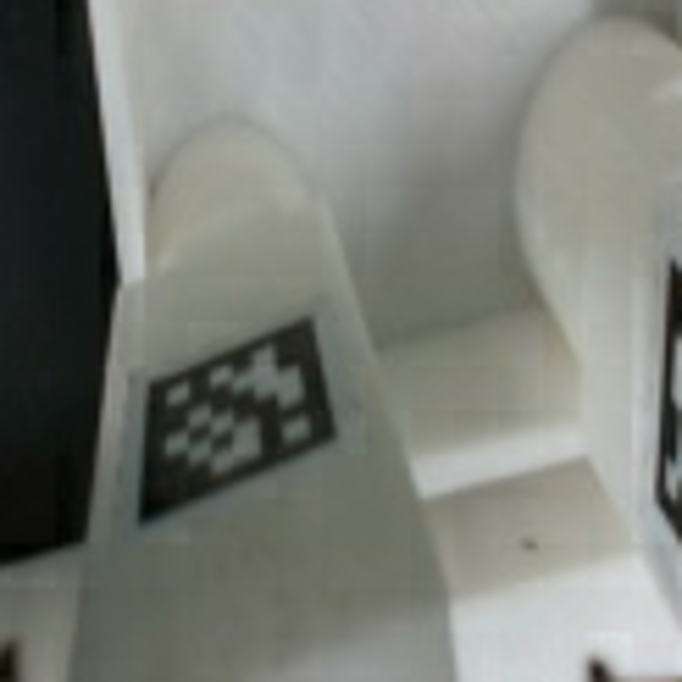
### Report the point-to-point distance between point x=424, y=418 and point x=618, y=568. [millimetres]
About 35 millimetres.

### From the camera, how far is point x=424, y=418? [millimetres]
151 millimetres.

### Where along the depth axis is point x=623, y=113, counting from the camera? [millimetres]
About 137 millimetres.

### In this picture, how far from the camera is point x=485, y=313? [millimetres]
The depth is 168 millimetres.

